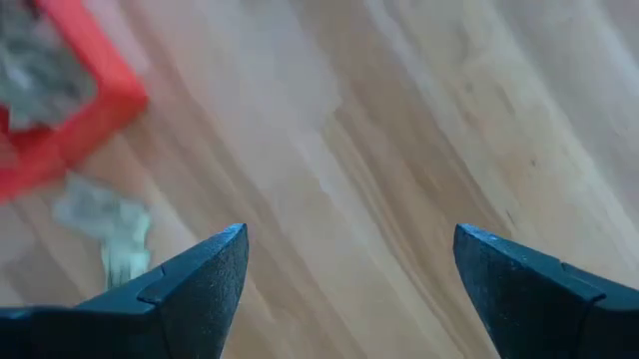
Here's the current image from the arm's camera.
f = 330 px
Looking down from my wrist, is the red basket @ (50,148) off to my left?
Yes

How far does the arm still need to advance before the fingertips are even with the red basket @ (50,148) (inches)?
2.0 in

